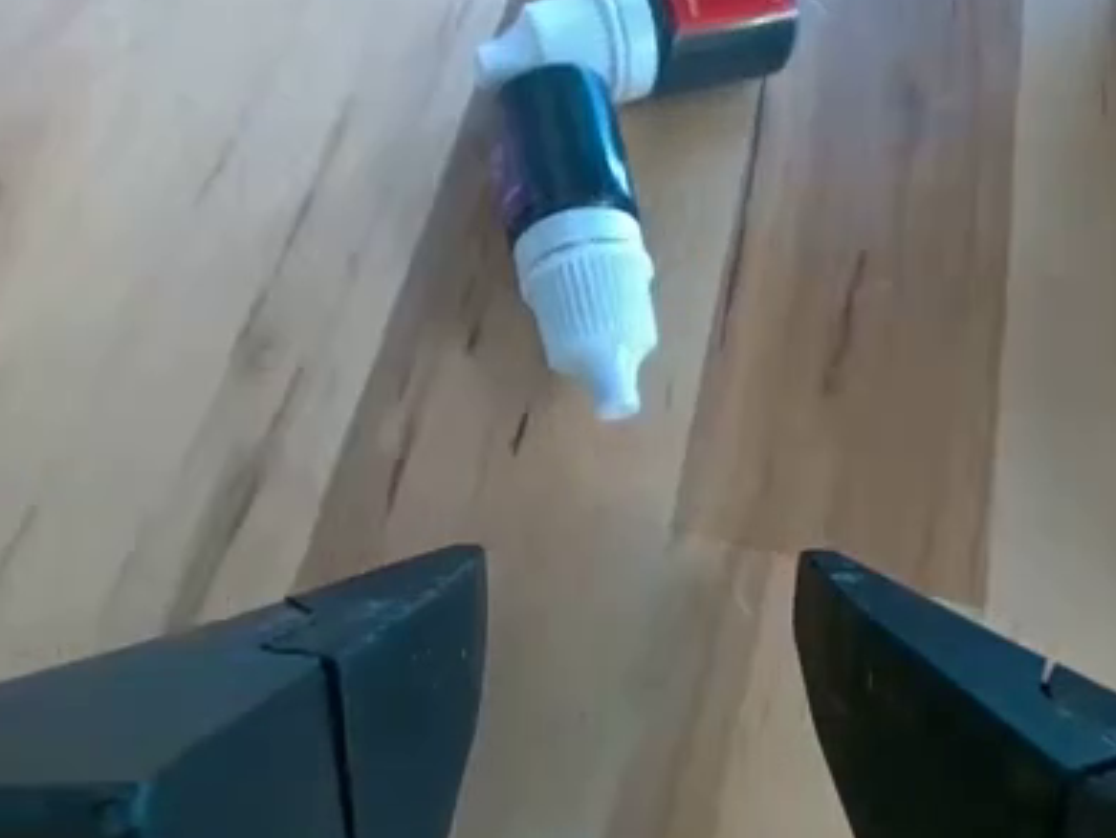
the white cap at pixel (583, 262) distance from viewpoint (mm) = 118
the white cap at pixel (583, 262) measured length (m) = 0.026
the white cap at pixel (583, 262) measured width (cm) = 1.5
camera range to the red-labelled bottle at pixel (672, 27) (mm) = 136
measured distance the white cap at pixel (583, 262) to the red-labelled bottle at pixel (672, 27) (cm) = 4.4
